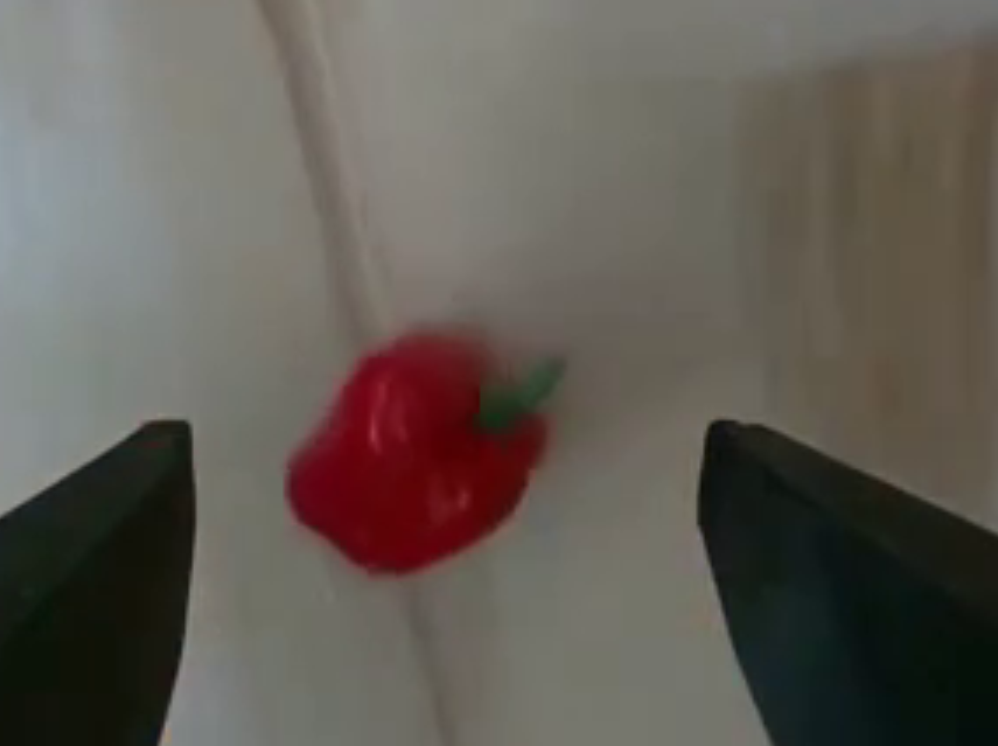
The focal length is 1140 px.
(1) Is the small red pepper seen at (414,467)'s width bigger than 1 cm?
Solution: Yes.
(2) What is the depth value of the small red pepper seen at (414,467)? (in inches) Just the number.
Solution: 6
